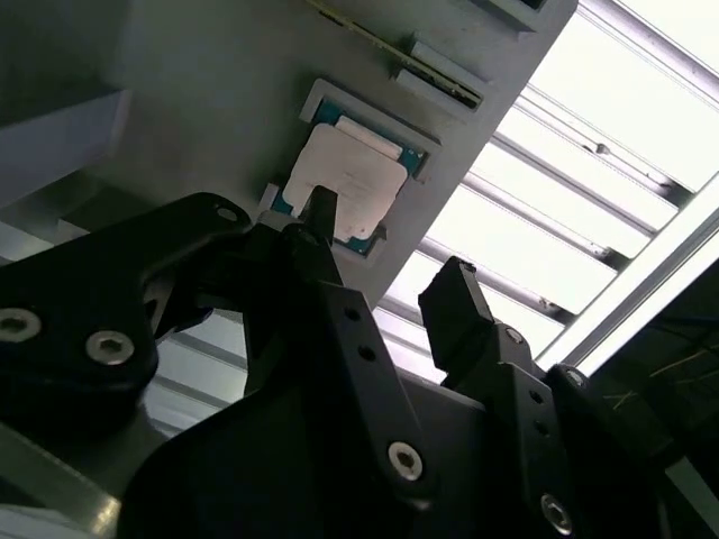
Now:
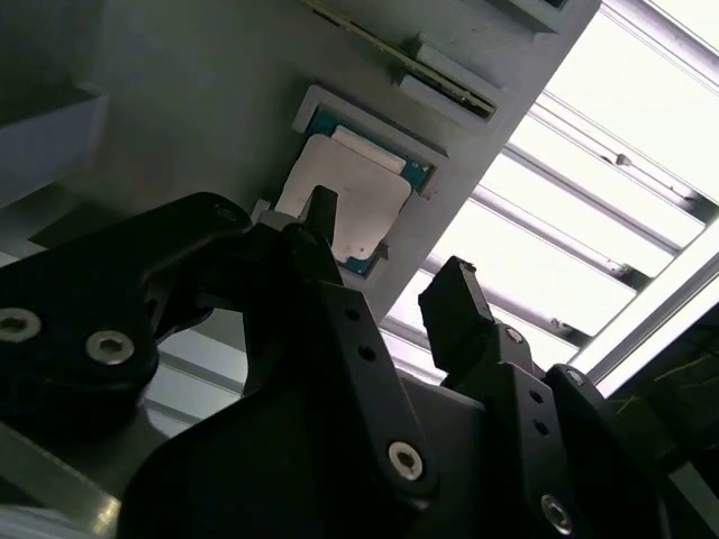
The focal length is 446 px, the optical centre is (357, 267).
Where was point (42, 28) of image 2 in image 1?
[74, 28]
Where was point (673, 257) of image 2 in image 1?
[650, 239]
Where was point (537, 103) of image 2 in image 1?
[523, 97]
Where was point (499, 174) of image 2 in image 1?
[488, 161]
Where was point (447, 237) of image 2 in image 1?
[441, 220]
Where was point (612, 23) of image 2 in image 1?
[589, 23]
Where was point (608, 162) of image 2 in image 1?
[589, 151]
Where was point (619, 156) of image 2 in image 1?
[599, 145]
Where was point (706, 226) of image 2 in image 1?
[679, 210]
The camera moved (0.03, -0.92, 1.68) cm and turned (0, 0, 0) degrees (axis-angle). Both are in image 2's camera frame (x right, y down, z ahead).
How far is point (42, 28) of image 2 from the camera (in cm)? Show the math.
In image 1: (74, 28)
Lens distortion: small
With the camera's turn undone = (74, 28) rotated by (0, 0, 0) degrees = (74, 28)
Shift in x = 74 - 42 = 32 px
Pixels from centre = 74 - 357 = -283 px
Depth = (focal length × move right - pixels from centre × move ahead) / shift = (446 × 0.03 - (-283) × 1.68) / 32 = (13.38 - (-475.44)) / 32 = 488.82 / 32 = 15.3 cm
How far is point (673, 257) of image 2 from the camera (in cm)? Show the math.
In image 1: (650, 239)
Lens distortion: small
With the camera's turn undone = (650, 239) rotated by (0, 0, 0) degrees = (650, 239)
Shift in x = 650 - 673 = -23 px
Pixels from centre = 650 - 357 = 293 px
Depth = (focal length × move right - pixels from centre × move ahead) / shift = (446 × 0.03 - 293 × 1.68) / (-23) = (13.38 - 492.24) / (-23) = -478.86 / (-23) = 20.8 cm
